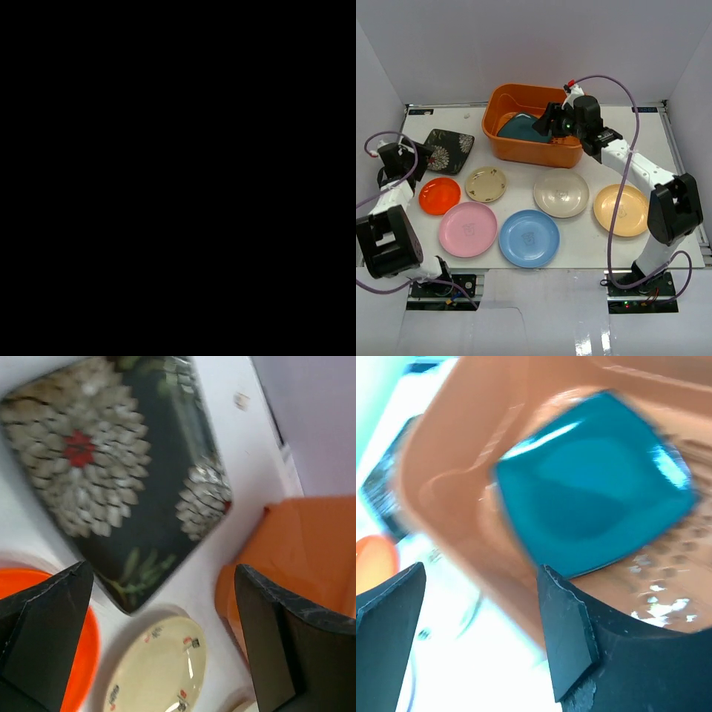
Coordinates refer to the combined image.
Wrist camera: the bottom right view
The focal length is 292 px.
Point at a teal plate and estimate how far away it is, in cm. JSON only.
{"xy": [596, 504], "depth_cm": 30.6}
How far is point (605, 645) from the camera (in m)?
0.064
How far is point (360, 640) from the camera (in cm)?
7.6
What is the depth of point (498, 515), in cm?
40.2
